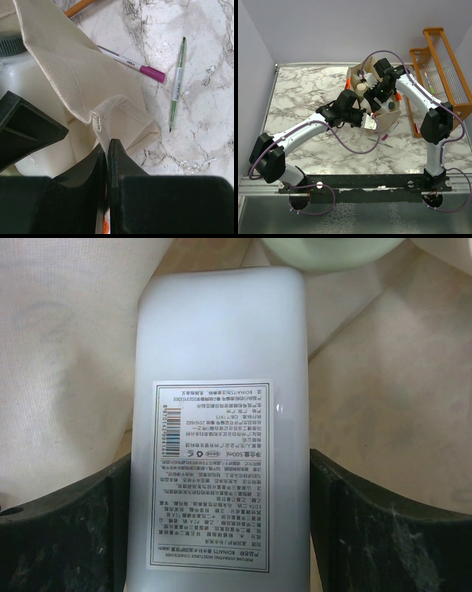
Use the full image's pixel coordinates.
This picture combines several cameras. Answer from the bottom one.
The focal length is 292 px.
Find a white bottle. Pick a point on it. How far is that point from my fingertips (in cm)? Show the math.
Where the fingertips would meet: at (223, 451), depth ≈ 14.9 cm
White bottle: at (221, 349), depth ≈ 11.1 cm
Forward = object depth - fingertip depth = 11.1 - 14.9 = -3.8 cm
Right of the fingertips ≈ 0.1 cm
Down from the fingertips ≈ -4.4 cm
Total distance = √(forward² + right² + down²) = √((-3.8)² + 0.1² + (-4.4)²) = 5.8 cm
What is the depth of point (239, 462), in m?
0.105
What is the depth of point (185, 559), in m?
0.102
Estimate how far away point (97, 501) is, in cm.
8.8
